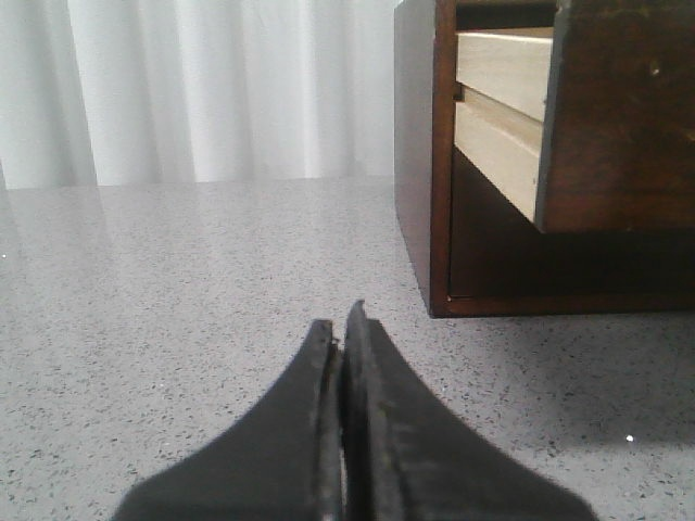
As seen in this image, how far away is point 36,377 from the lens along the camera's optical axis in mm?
306

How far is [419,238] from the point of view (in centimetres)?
38.6

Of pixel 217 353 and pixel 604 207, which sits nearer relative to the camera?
pixel 604 207

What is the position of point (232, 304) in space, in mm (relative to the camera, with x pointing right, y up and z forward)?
(-83, -49, 383)

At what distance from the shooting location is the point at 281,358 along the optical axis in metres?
0.311

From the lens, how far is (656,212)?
0.569ft

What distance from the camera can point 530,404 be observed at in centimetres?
26.3

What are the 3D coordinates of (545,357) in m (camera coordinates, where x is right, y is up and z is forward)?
(0.111, -0.068, 0.301)

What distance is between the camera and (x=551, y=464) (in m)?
0.226

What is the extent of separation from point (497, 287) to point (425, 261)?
50 mm

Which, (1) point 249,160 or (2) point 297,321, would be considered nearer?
(2) point 297,321

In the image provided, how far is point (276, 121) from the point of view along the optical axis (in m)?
0.725

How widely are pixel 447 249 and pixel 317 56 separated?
17.59 inches

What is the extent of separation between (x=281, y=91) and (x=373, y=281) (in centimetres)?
39.2

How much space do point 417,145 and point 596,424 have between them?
0.207 meters

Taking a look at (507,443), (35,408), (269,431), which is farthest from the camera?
(35,408)

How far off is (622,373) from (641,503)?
91mm

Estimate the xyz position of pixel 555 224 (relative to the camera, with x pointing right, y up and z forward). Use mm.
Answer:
(67, 4, 174)

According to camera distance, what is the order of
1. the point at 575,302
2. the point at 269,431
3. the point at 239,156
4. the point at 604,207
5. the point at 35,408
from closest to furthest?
the point at 269,431
the point at 604,207
the point at 35,408
the point at 575,302
the point at 239,156

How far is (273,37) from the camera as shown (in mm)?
686

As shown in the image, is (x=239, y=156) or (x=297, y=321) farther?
(x=239, y=156)

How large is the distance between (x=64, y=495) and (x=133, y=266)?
26.3 centimetres

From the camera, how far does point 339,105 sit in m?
0.720
